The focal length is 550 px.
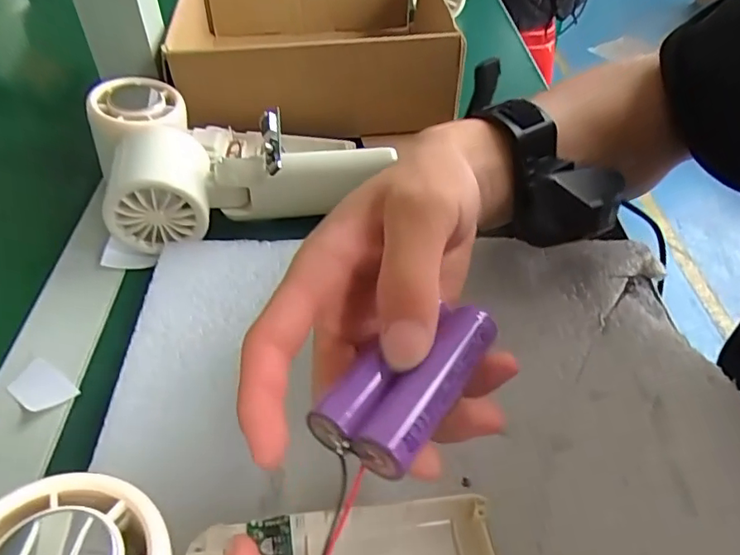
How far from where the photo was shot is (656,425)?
9.38 inches

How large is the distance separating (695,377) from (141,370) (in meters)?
0.257

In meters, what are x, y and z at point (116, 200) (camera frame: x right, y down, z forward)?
(-0.134, -0.041, 0.287)

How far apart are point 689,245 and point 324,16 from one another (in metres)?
1.215

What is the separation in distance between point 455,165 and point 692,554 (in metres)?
0.169

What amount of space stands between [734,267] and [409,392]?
1.538m

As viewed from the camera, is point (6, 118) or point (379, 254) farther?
point (6, 118)

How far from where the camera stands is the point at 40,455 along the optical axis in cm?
23.8

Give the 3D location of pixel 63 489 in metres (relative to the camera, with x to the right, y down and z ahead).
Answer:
(-0.090, 0.062, 0.159)

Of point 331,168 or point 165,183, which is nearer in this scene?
point 165,183

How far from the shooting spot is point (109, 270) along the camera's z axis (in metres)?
0.310

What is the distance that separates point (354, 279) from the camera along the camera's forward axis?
193mm

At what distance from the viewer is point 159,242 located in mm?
315

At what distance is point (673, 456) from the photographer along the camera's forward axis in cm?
22.7

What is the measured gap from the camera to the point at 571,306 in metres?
0.287

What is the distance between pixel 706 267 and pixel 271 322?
1513 mm

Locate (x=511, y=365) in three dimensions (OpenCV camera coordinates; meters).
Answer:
(0.049, 0.030, 0.188)

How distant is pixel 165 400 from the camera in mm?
241

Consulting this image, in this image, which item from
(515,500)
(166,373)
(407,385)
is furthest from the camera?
(166,373)

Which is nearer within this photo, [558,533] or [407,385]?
[407,385]

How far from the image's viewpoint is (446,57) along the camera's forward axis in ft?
1.241

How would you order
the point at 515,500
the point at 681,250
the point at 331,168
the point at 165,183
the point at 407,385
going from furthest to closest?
the point at 681,250 > the point at 331,168 > the point at 165,183 > the point at 515,500 > the point at 407,385

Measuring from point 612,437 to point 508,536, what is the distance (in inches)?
2.52
